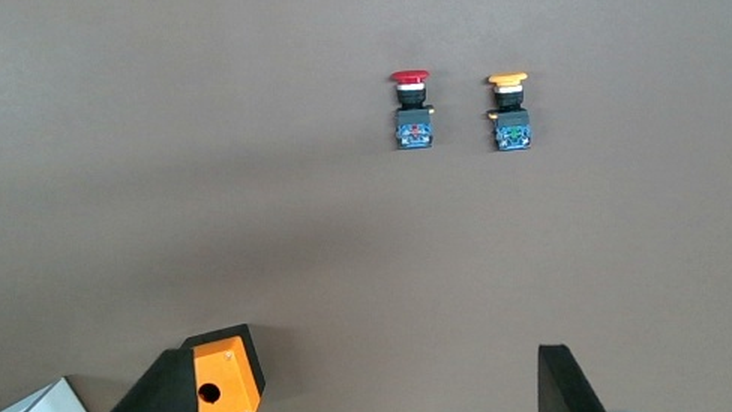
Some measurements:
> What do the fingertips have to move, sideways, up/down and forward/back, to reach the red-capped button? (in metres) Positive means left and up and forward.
[-0.023, +0.081, +0.424]
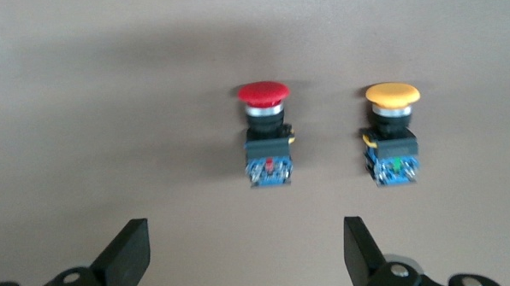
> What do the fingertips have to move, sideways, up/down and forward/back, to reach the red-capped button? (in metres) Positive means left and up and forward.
[-0.008, +0.056, +0.079]
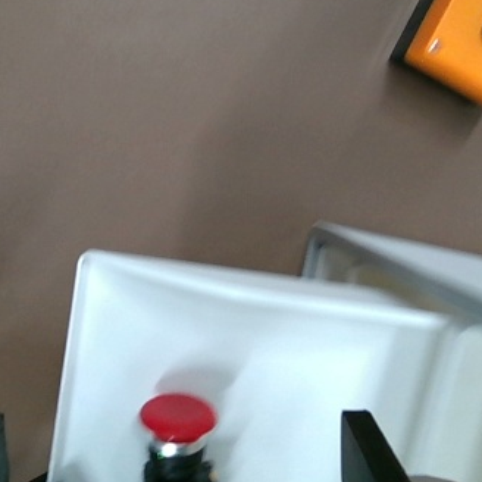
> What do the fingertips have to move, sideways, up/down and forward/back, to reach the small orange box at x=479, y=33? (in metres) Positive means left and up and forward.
[-0.195, +0.156, +0.235]
